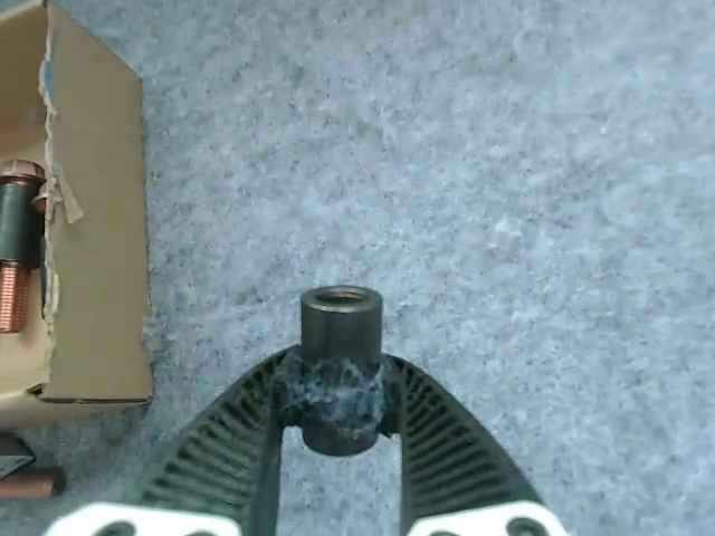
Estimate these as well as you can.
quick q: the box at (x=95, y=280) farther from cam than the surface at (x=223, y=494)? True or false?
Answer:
true
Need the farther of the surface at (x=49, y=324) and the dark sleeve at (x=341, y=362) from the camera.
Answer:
the surface at (x=49, y=324)
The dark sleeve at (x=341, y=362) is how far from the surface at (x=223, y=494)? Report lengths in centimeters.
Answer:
3.3 centimeters
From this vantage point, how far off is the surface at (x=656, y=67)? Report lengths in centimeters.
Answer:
16.8 centimeters
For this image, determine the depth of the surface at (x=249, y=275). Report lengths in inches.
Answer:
7.6 inches
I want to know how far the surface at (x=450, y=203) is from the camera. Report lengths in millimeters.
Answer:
177 millimeters
